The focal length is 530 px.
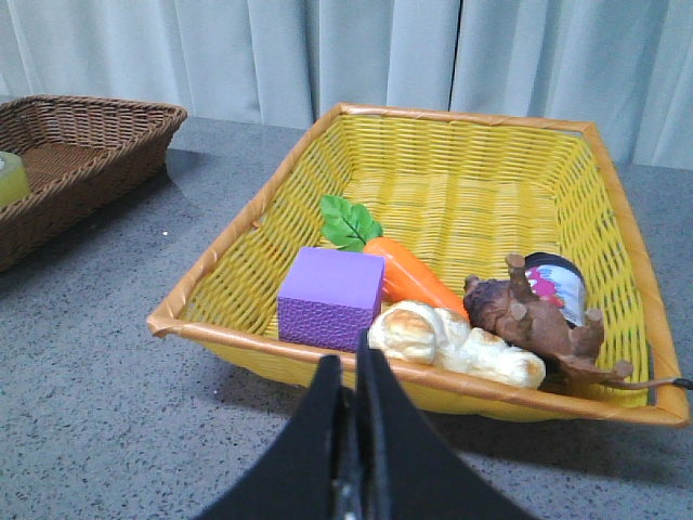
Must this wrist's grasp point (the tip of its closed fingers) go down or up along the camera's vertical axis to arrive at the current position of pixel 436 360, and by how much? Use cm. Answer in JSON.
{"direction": "down", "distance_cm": 2.9}

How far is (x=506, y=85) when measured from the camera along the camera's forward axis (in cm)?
70.2

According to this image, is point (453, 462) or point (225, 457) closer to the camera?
point (453, 462)

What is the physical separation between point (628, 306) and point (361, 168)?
340 mm

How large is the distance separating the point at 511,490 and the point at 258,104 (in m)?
0.66

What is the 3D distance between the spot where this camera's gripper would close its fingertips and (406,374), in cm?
16.6

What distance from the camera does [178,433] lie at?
1.056 feet

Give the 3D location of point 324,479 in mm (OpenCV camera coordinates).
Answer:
(-2, 30, 69)

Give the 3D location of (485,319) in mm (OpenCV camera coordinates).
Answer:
(87, 44, 326)

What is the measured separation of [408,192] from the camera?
58.5 cm

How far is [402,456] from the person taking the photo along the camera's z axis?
7.4 cm

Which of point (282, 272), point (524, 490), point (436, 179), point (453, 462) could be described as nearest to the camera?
point (453, 462)

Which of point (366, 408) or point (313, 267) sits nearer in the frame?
point (366, 408)

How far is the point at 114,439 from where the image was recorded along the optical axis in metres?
0.32

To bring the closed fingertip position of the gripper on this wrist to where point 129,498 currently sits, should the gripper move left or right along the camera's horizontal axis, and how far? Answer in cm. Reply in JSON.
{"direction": "left", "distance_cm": 11.6}

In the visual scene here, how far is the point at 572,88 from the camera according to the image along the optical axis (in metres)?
0.68

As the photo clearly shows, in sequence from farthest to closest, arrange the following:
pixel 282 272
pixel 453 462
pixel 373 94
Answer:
pixel 373 94 → pixel 282 272 → pixel 453 462

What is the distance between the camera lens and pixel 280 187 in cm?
47.8

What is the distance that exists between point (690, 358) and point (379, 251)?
234mm

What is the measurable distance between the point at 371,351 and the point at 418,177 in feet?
1.68

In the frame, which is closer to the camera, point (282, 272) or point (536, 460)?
point (536, 460)

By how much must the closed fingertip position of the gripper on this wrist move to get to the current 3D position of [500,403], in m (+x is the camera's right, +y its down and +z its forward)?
(0.078, 0.049, 0.160)

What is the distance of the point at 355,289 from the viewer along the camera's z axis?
12.86 inches

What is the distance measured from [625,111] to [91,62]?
78.9cm

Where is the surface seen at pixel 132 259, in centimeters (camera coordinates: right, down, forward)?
(-19.0, 1.1, 48.5)

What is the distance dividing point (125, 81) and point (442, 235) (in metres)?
0.62

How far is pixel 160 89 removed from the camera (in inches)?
33.49
